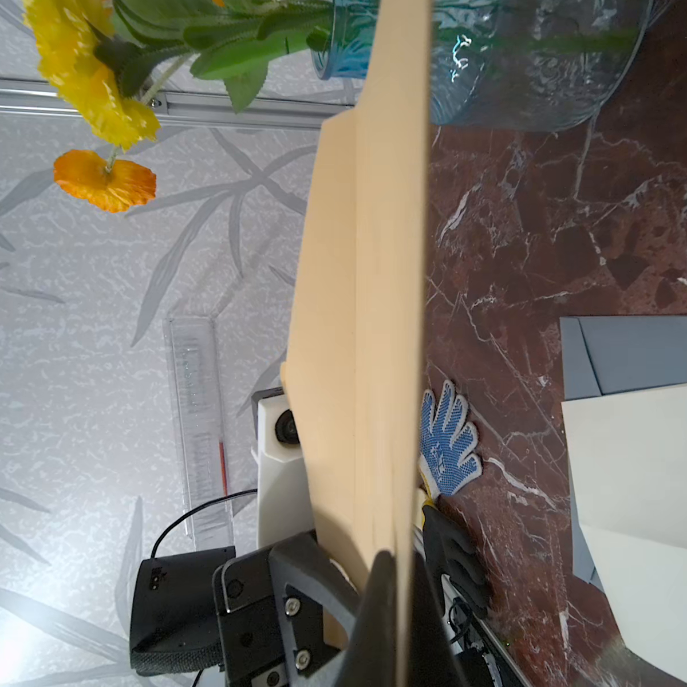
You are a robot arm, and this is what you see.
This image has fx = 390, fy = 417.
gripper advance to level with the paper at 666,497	13.1 centimetres
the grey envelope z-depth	28.1 centimetres
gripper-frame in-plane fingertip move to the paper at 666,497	Right 18.2 centimetres; down 11.5 centimetres
